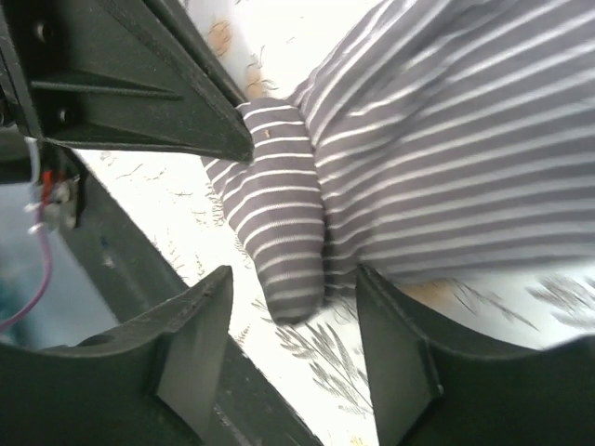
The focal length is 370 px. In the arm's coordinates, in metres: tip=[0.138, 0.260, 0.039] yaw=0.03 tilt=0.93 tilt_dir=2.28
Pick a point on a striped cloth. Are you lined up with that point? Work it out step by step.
Striped cloth: at (430, 155)
Going straight down, the gripper lands at: (294, 274)
Error right in the image ~ 0.045 m
Error up in the image ~ 0.049 m
Image right, in the arm's axes = (cos(yaw), sin(yaw)) = (cos(0.03), sin(0.03)) = (1.000, 0.030)
Image up, in the arm's axes = (-sin(yaw), cos(yaw)) = (-0.030, 1.000)
Move = error right * image right + error up * image up = 0.045 * (1.000, 0.030) + 0.049 * (-0.030, 1.000) = (0.044, 0.050) m
Target = tip + move = (0.138, 0.260) + (0.044, 0.050) = (0.182, 0.310) m
Length of the move = sqrt(0.044**2 + 0.050**2) = 0.067 m
Lined up (within 0.02 m)? 0.067 >= 0.02, so no
